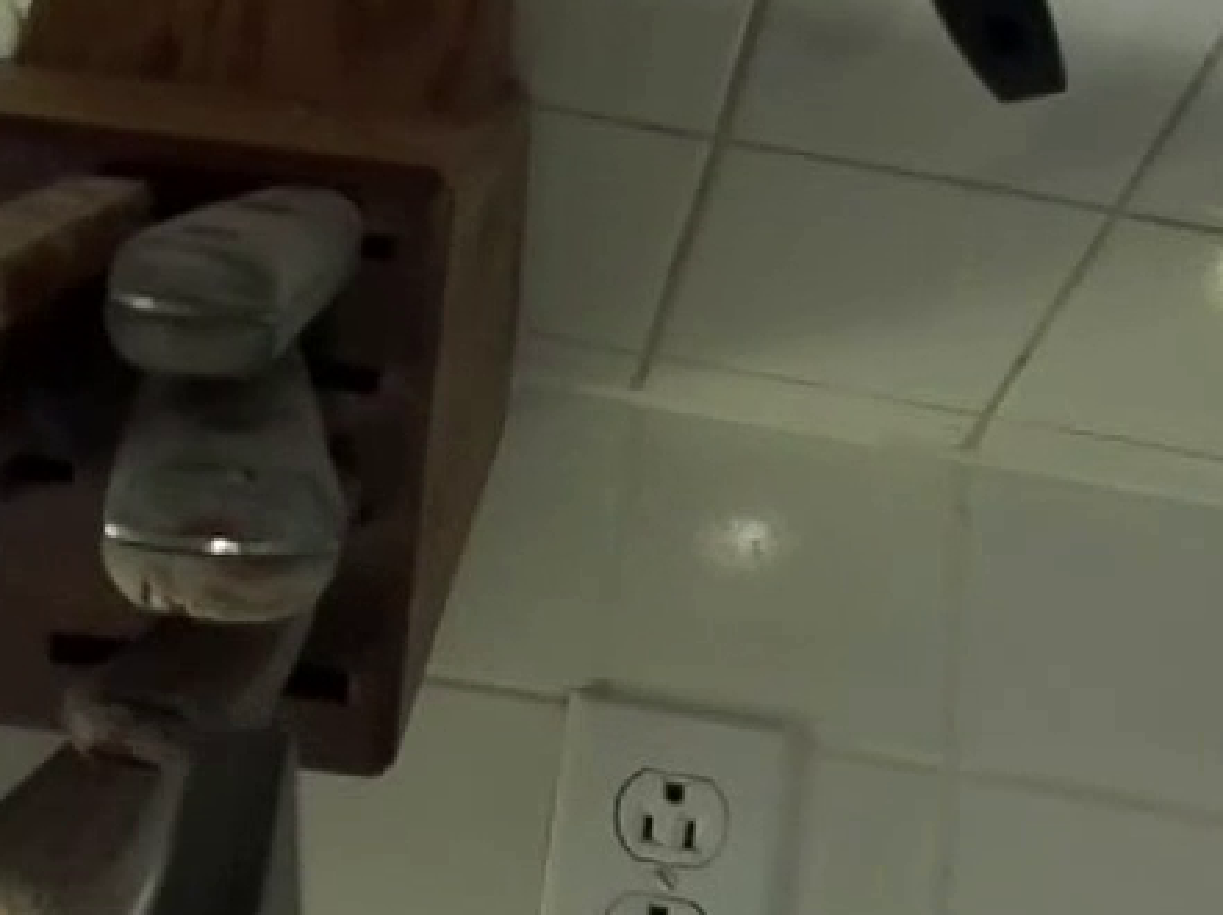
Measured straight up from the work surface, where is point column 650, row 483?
roughly 3.1 cm
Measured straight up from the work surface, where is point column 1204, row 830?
roughly 11.6 cm
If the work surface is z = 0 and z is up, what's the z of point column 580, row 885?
roughly 16.9 cm
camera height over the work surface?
roughly 36.7 cm
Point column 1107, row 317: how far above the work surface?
roughly 0.0 cm
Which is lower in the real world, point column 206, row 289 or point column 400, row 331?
point column 400, row 331
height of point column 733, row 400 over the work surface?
roughly 0.0 cm
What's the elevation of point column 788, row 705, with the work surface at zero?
roughly 10.0 cm
